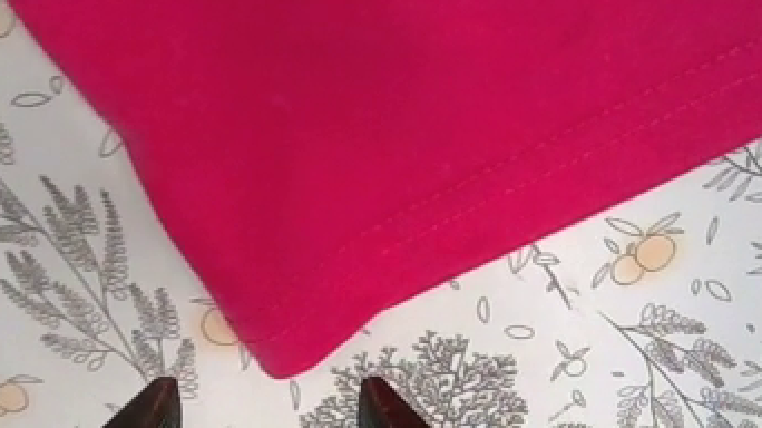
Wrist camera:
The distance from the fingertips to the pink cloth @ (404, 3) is 0.09 metres.
